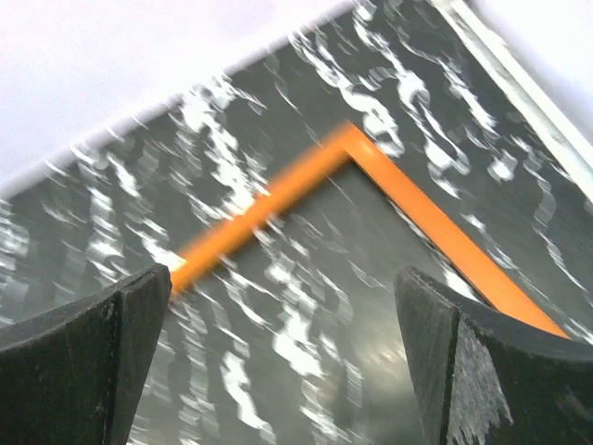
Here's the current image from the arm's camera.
**How far does the point at (137, 239) lie from the point of view of this shot (cm)? Leave out the unit.**
36.3

**quick q: the point at (137, 108) under 90 cm from the cam? Return a boolean.**
True

**Say the depth of the point at (471, 403). (in cm) Leave out the unit.**
8.4

**Give me the range from the camera to the point at (109, 230). (in cm) Leave out the unit.**
37.5

**How much distance separates the camera from the point at (272, 212) (cm)? Leave out the unit.**
33.6

